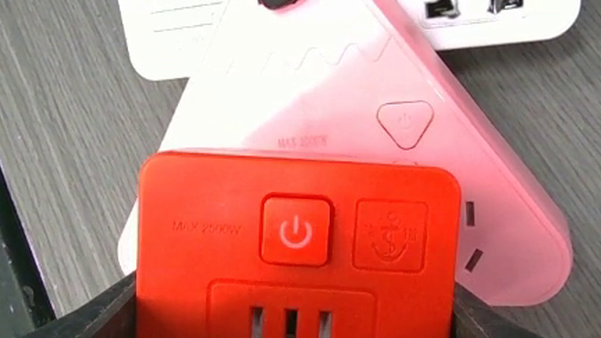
On a crowded shelf, which would be harder to squeeze into a gap, the red adapter or the power button @ (297,217)?
Answer: the red adapter
Would a line sliding down from the top of the photo reach the pink socket block @ (322,79) before the red adapter?
Answer: yes
Someone mistakenly called the smaller of these two the bigger one. Which did they call bigger, the red adapter or the power button @ (297,217)?
Answer: the power button
